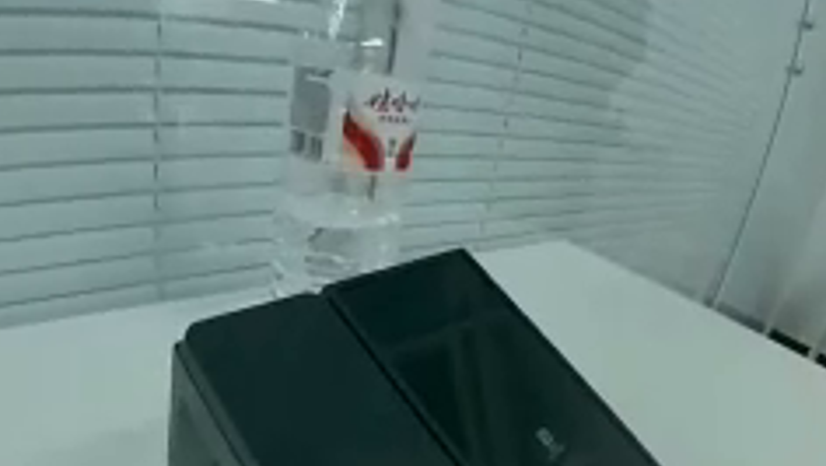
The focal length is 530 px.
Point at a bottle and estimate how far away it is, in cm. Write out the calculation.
Pixel: (351, 120)
Opposite edges: (290, 103), (416, 115)
Size in the image = sqrt((416 - 290)^2 + (115 - 103)^2) = 127 px
True size: about 6.0 cm
Depth = focal length * true size / size in the image = 530 * 6.0 / 127 = 25.0 cm
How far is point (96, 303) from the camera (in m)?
0.342
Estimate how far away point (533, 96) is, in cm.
50.6
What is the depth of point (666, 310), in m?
0.443
